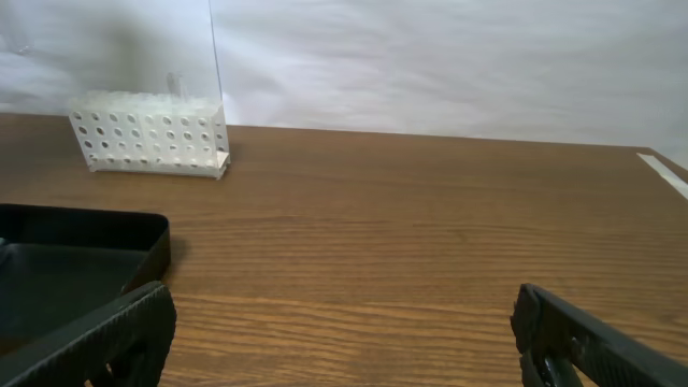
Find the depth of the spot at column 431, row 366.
roughly 265mm
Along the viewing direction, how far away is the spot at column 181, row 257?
roughly 347mm
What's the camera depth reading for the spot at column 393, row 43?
roughly 551mm
